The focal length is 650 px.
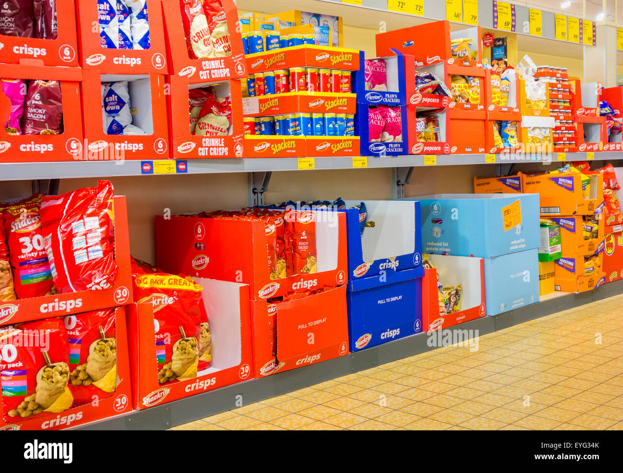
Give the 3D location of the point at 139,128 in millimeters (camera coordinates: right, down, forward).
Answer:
(-660, -413, 2475)

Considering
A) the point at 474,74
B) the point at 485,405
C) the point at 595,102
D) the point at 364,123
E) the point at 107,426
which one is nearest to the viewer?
the point at 107,426

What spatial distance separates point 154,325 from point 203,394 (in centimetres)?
37

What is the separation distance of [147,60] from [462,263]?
87.6 inches

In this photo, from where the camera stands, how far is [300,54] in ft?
9.60

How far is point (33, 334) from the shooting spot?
2.05m

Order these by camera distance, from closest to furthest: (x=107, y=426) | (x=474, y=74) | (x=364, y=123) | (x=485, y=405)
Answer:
(x=107, y=426) → (x=485, y=405) → (x=364, y=123) → (x=474, y=74)

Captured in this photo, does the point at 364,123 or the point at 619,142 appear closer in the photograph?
the point at 364,123

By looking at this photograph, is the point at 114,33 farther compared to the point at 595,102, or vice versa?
the point at 595,102

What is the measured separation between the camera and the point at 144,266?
2732 mm

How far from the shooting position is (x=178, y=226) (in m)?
2.93

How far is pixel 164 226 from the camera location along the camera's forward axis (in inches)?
118

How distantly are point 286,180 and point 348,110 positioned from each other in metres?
0.64

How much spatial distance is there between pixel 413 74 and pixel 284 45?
0.90 metres

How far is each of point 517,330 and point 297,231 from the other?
1771 millimetres

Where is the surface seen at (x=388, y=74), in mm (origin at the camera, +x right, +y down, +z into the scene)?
(423, -891, 3555)

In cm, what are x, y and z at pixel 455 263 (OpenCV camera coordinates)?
(86, 16, 384)

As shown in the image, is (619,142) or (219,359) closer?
(219,359)

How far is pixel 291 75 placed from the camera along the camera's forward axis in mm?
2982

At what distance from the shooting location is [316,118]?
9.98 feet

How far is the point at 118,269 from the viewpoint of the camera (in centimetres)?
224

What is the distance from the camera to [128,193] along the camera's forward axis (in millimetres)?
2979

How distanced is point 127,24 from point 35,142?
0.58m
